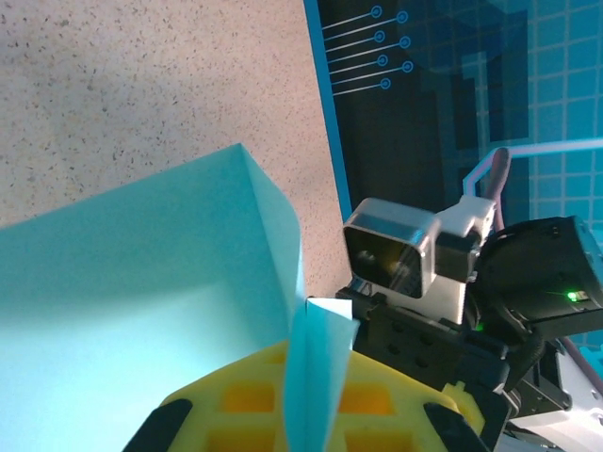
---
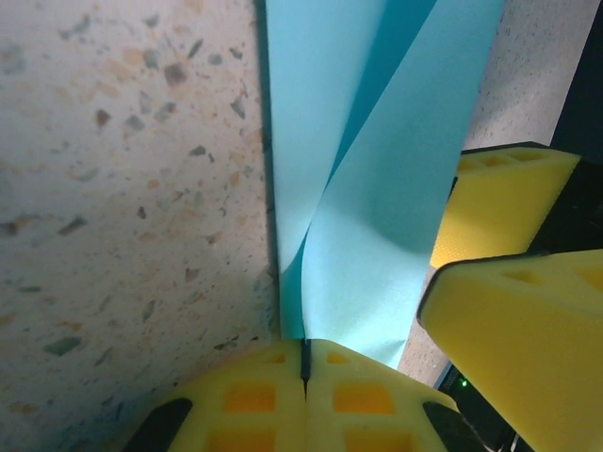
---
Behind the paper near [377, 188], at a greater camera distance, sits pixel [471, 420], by thirty centimetres.
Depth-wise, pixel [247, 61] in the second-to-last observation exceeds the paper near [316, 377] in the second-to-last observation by thirty-seven centimetres.
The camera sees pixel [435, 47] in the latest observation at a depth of eight centimetres.
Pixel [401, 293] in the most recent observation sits eleven centimetres from the camera.
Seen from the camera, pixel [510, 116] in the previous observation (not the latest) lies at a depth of fifty-five centimetres.
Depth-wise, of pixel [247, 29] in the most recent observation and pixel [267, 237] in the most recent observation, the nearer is pixel [247, 29] in the most recent observation.
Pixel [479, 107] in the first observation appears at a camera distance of fifty-seven centimetres.
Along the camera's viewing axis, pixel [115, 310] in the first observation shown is twenty-one centimetres out.
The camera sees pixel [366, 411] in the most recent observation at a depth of seven centimetres.
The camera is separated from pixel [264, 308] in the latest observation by nine centimetres.
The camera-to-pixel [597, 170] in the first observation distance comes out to fifty-two centimetres.
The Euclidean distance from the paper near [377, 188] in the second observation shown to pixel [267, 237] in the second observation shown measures three centimetres.
